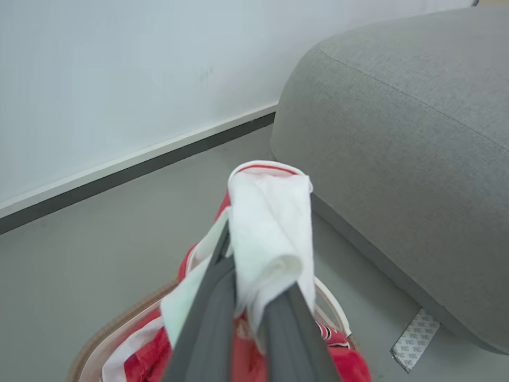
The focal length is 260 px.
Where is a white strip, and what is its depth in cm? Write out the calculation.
Pixel: (415, 339)
Edges: (403, 331), (426, 348)
Span in pixels = √((426 - 403)² + (348 - 331)²) = 29 px
Physical span ≈ 4.7 cm
Distance = focal length × physical span / span in pixels = 260 × 4.7 / 29 = 42.1 cm
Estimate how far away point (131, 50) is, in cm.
45.6
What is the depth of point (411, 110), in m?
0.325
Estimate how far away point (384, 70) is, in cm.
35.1
